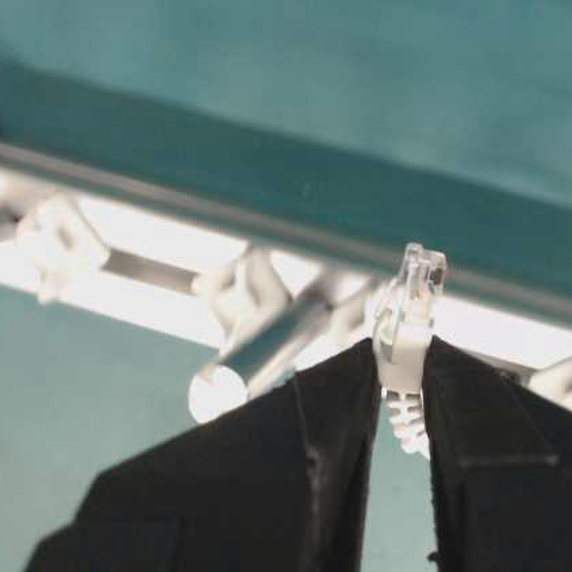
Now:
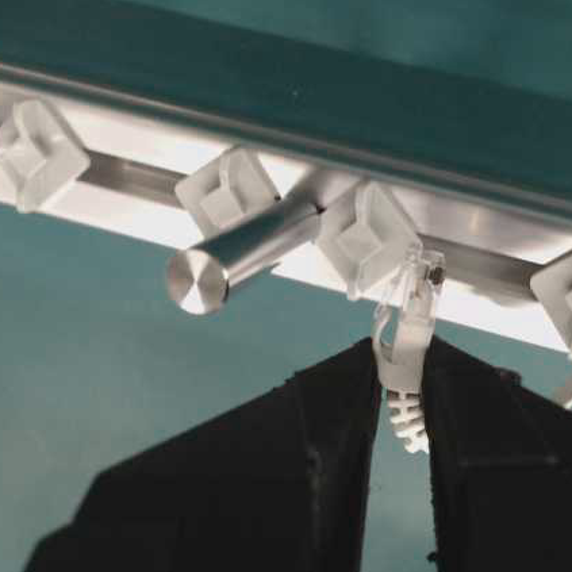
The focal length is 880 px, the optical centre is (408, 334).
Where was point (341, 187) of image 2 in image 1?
[352, 286]
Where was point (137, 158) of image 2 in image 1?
[155, 257]
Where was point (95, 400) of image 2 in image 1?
[103, 471]
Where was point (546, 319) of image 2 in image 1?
hidden
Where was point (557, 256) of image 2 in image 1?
[556, 361]
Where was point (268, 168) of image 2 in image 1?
[281, 270]
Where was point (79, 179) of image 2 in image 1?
[99, 268]
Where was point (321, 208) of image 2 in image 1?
[332, 306]
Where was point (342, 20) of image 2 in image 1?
[354, 123]
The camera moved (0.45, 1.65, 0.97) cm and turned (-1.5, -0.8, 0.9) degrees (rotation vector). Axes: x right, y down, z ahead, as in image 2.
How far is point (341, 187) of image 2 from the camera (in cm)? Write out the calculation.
Match in image 1: (352, 286)
Lens distortion: small
Corrected for the turn = (352, 286) rotated by (1.5, 0.8, -0.9) degrees = (363, 264)
Disparity in y = 264 - 187 = 77 px
Pixels from centre = 264 - 334 = -70 px
Depth = (focal length * move down - pixels from centre * move ahead) / disparity = (880 * 1.65 - (-70) * 0.97) / 77 = (1452 - (-67.9)) / 77 = 1519.9 / 77 = 19.7 cm
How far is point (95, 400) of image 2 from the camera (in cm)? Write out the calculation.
Match in image 1: (103, 471)
Lens distortion: small
Corrected for the turn = (103, 471) rotated by (1.5, 0.8, -0.9) degrees = (120, 452)
Disparity in y = 452 - 400 = 52 px
Pixels from centre = 452 - 334 = 118 px
Depth = (focal length * move down - pixels from centre * move ahead) / disparity = (880 * 1.65 - 118 * 0.97) / 52 = (1452 - 114.46) / 52 = 1337.54 / 52 = 25.7 cm
